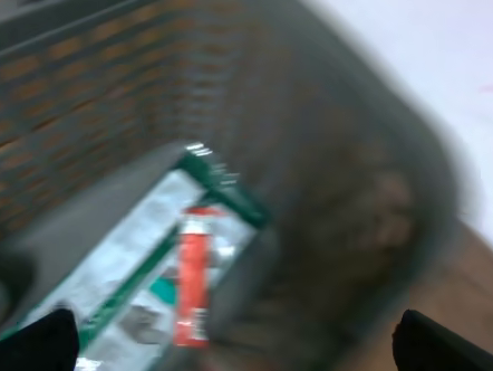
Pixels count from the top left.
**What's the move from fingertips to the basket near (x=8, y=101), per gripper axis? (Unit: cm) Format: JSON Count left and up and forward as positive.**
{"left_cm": 16.2, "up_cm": 2.3, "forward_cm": 19.4}

